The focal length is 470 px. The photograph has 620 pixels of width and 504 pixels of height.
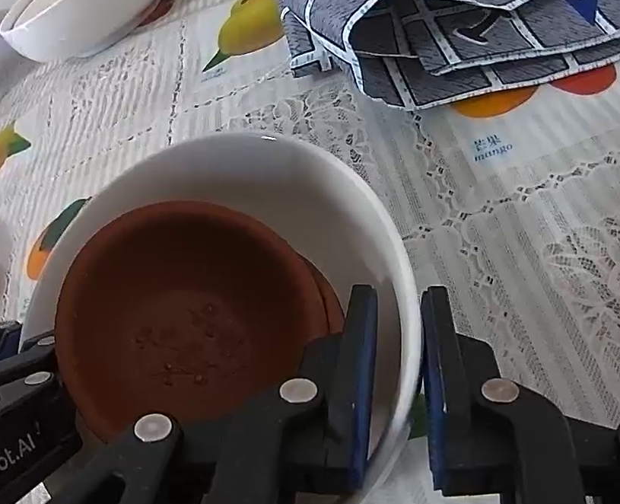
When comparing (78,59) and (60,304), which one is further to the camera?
(78,59)

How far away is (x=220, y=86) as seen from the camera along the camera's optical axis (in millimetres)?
258

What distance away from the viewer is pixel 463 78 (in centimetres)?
18.2

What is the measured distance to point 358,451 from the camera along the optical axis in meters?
0.074

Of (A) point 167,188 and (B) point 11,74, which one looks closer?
(A) point 167,188

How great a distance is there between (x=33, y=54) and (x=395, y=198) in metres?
0.346

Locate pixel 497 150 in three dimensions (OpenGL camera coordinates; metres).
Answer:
(0.075, 0.040, -0.174)

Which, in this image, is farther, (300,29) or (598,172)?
(300,29)

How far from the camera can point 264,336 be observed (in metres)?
0.128

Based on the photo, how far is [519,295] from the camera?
14.4cm

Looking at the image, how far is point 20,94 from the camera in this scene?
383 mm

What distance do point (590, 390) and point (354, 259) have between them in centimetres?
8.3

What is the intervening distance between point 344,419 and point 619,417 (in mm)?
94

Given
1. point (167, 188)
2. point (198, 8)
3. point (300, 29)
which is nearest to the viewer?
point (167, 188)

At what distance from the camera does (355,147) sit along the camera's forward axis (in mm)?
200

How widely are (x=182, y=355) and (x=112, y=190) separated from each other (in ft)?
0.196

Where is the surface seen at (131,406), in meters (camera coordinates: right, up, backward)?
(-0.049, -0.042, -0.116)

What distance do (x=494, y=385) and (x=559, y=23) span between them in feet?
0.585

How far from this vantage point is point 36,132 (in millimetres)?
316

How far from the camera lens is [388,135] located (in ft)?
0.645

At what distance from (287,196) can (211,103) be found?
141 millimetres

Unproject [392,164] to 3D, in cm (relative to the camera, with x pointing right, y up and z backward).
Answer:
(3.4, 3.6, -18.9)

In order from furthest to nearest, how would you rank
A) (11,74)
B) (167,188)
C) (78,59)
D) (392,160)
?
(11,74) → (78,59) → (392,160) → (167,188)
